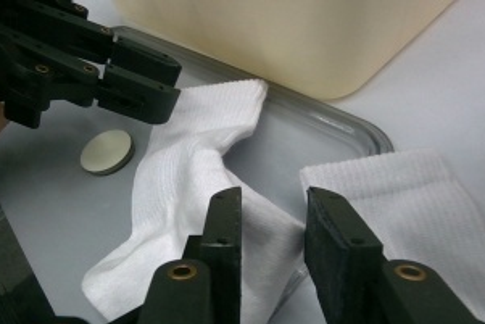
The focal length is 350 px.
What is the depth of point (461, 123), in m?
0.18
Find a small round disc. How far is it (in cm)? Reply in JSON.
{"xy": [108, 149], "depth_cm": 22.5}
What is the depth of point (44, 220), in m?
0.20
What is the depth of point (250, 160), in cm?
19.8
